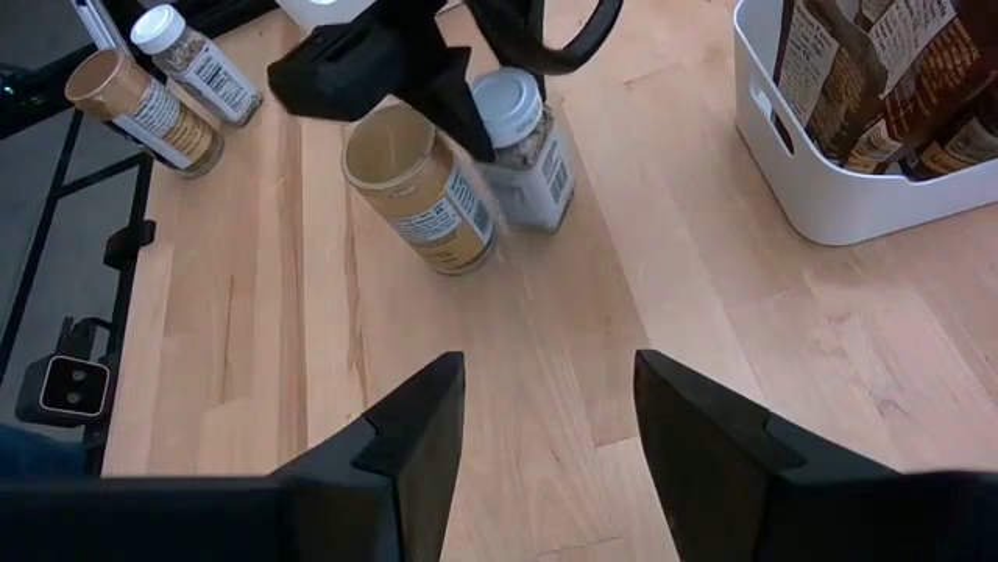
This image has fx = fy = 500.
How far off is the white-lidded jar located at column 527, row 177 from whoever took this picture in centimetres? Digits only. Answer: 28.6
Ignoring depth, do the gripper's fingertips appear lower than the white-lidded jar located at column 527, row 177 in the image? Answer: yes
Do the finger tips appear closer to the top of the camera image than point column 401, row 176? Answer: no
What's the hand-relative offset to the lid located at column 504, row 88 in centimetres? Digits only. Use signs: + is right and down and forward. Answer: -0.9, -5.9, 19.1
